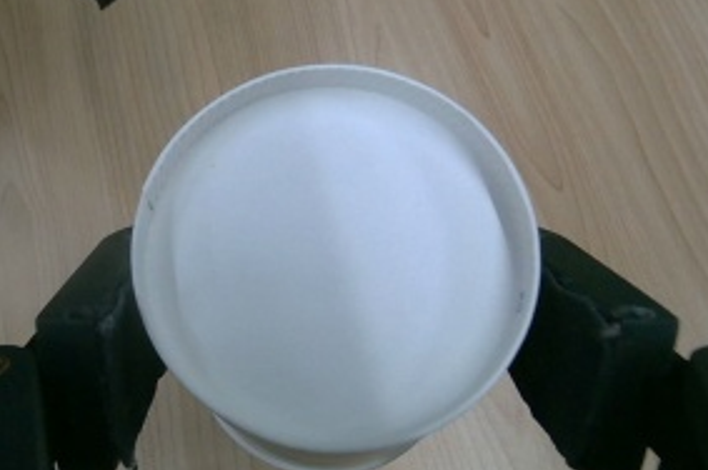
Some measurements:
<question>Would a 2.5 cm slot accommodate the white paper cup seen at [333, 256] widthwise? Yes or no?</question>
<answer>no</answer>
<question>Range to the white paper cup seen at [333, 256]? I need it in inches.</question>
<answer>roughly 3.1 in</answer>
